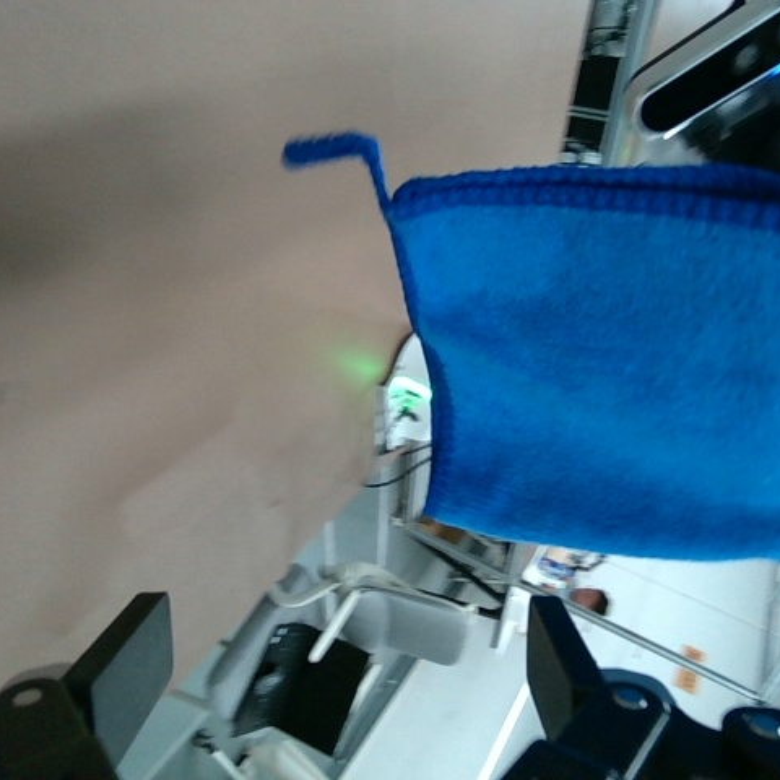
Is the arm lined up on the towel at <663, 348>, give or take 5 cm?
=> no
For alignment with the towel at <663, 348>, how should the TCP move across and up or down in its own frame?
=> Move 3.3 in to the right and 2.9 in up.
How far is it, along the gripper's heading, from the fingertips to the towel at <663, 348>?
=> Still 0.4 in.
